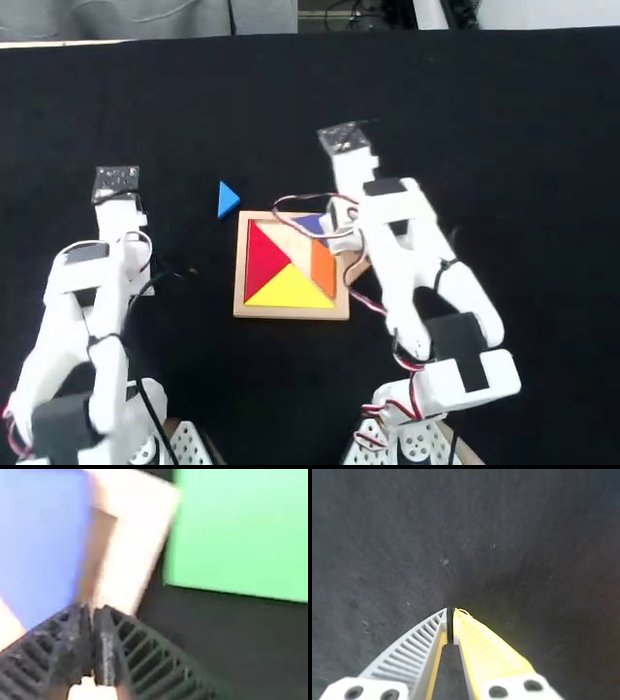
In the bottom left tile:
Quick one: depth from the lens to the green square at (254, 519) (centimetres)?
12.1
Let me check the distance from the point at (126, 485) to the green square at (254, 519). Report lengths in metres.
0.031
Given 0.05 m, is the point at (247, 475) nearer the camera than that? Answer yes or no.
No.
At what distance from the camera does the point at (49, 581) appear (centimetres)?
12.4
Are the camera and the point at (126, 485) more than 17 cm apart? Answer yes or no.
No.
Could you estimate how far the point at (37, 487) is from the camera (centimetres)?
11.5
